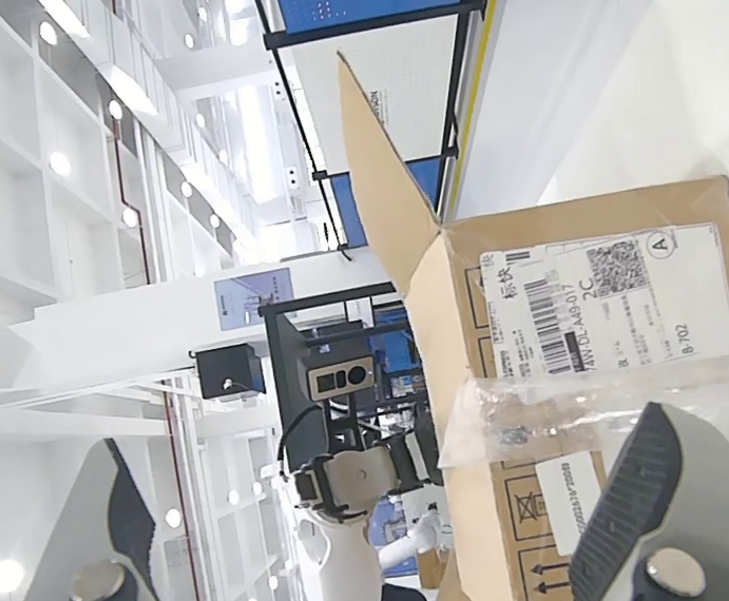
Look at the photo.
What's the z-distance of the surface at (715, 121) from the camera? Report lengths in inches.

10.9 in

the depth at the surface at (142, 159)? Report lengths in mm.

6078 mm

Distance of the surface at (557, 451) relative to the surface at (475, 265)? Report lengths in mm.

108 mm

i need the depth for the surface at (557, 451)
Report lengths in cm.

25.1 cm

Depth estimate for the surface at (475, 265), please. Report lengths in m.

0.276 m

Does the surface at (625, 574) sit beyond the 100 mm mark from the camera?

No

